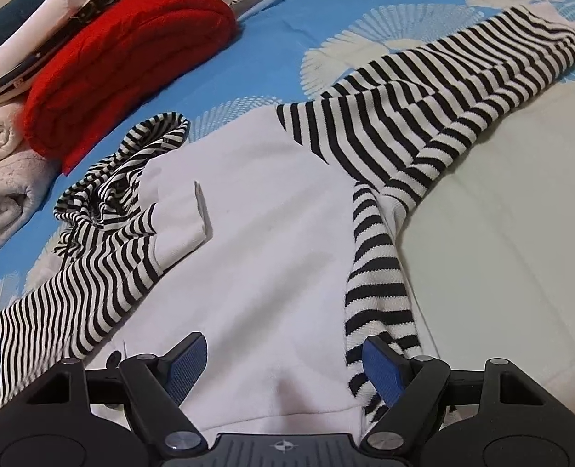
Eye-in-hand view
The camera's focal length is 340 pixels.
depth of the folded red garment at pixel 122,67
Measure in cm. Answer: Roughly 59 cm.
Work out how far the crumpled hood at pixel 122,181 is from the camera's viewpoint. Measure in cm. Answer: Its depth is about 42 cm.
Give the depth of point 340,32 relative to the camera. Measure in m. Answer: Estimated at 0.43 m.
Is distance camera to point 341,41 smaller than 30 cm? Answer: nope
